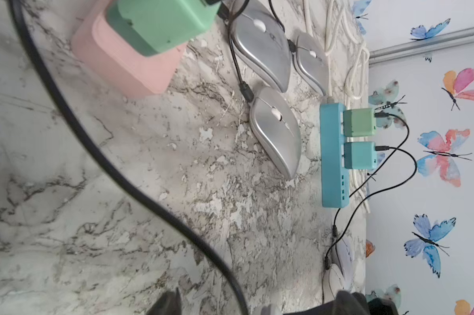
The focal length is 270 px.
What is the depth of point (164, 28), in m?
0.115
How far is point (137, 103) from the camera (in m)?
0.164
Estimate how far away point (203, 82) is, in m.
0.212
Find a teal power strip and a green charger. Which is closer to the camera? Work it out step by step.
Teal power strip: at (334, 175), depth ≈ 42.4 cm
Green charger: at (158, 14), depth ≈ 11.0 cm
Depths: 11.0 < 42.4
Closer to the camera: green charger
